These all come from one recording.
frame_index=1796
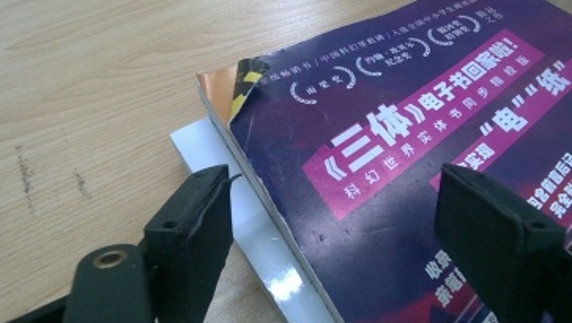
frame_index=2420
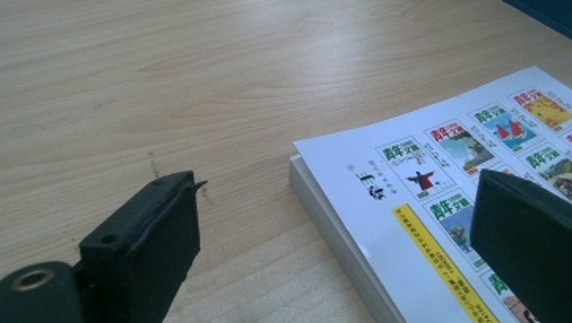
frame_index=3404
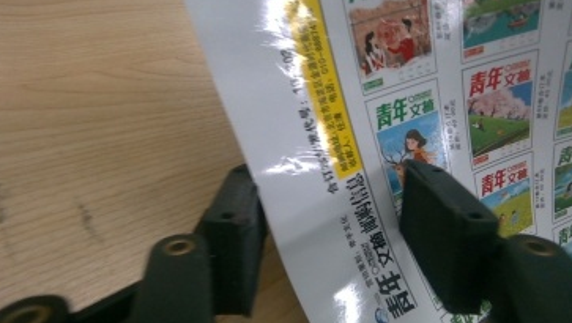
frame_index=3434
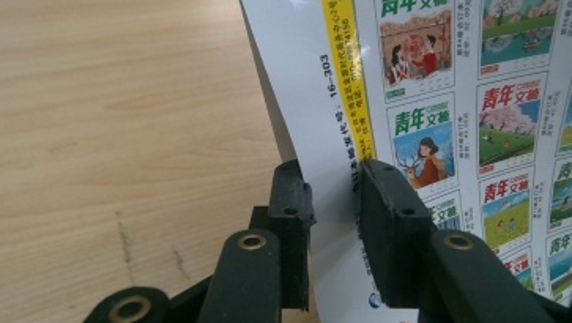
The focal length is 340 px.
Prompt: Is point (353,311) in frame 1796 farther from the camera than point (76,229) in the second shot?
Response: no

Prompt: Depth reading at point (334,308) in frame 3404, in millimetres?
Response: approx. 108 millimetres

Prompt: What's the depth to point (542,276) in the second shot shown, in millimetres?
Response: approx. 72 millimetres

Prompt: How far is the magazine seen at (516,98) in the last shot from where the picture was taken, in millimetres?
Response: approx. 119 millimetres

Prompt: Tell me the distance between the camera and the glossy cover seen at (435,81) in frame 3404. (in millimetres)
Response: approx. 114 millimetres

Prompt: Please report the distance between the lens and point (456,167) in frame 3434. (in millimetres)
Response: approx. 120 millimetres

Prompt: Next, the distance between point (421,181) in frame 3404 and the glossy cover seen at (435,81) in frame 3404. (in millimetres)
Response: approx. 47 millimetres

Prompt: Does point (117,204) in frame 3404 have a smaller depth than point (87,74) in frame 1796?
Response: yes

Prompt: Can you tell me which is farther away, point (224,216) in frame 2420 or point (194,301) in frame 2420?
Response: point (224,216) in frame 2420

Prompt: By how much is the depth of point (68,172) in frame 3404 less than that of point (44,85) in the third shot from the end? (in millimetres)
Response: 111 millimetres

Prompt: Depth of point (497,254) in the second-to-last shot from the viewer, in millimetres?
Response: approx. 67 millimetres

